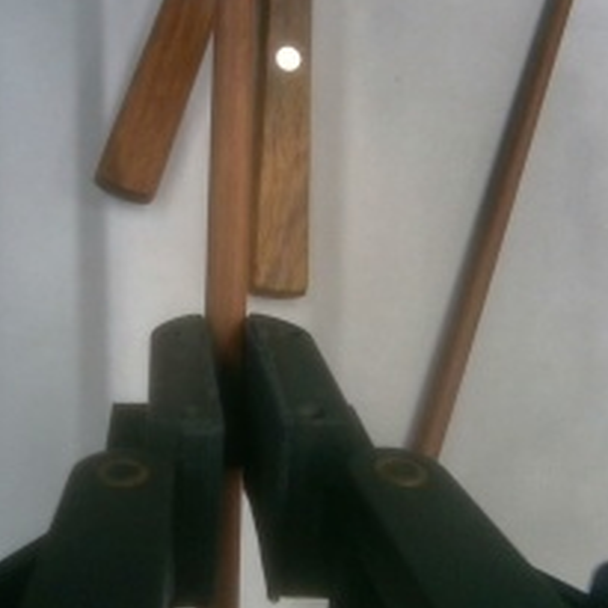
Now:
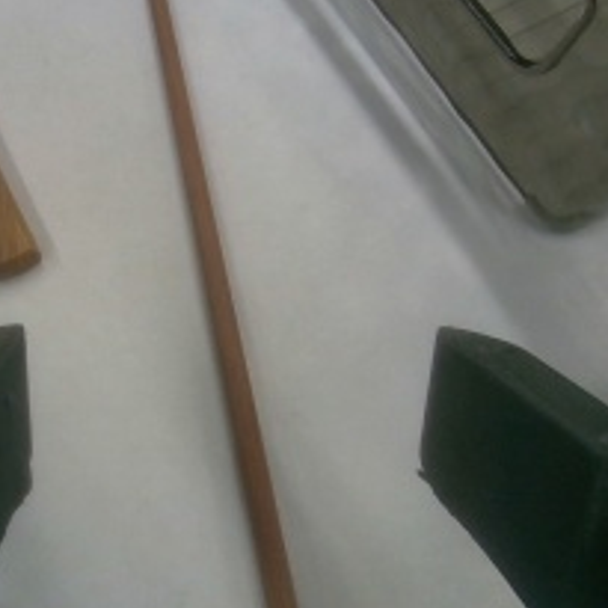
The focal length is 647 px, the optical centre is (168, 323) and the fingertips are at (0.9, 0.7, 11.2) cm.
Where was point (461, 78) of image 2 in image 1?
out of view
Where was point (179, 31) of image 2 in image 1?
[540, 118]
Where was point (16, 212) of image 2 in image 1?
[308, 243]
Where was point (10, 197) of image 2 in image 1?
[307, 223]
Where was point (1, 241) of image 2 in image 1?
[282, 268]
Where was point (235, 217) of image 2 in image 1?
[486, 345]
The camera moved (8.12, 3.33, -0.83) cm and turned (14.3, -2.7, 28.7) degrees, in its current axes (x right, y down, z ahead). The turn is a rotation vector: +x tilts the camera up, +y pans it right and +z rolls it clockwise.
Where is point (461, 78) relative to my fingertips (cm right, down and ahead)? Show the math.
Match in image 1: out of view, so can't triangulate
Depth by eye ≈ 18.0 cm
Right of the camera = (x - centre x) * depth / focal length = (461 - 168) * 18.0 / 647 = 8.2 cm
Down from the camera = (y - centre y) * depth / focal length = (78 - 323) * 18.0 / 647 = -6.8 cm
Offset = (right, down, depth) - fingertips = (8.2, -6.8, 18.0) - (0.9, 0.7, 11.2) = (7.3, -7.5, 6.8) cm
Would the fingertips close on that exact spot? no
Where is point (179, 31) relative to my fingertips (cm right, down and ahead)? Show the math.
Match in image 1: (540, 118)
Lens distortion: small
Corrected for the turn = (540, 118) rotated by (-14.3, 2.7, -28.7) degrees = (450, 127)
Shift in x = 450 - 179 = 271 px
Pixels from centre = 450 - 168 = 282 px
Depth = (focal length * move right - pixels from centre * move ahead) / shift = (647 * 8.12 - 282 * (-0.83)) / 271 = (5253.64 - (-234.06)) / 271 = 5487.7 / 271 = 20.2 cm
Right of the camera = (x - centre x) * depth / focal length = (179 - 168) * 20.2 / 647 = 0.3 cm
Down from the camera = (y - centre y) * depth / focal length = (31 - 323) * 20.2 / 647 = -9.1 cm
Offset = (right, down, depth) - fingertips = (0.3, -9.1, 20.2) - (0.9, 0.7, 11.2) = (-0.6, -9.8, 9.0) cm
Would the fingertips close on that exact spot? no
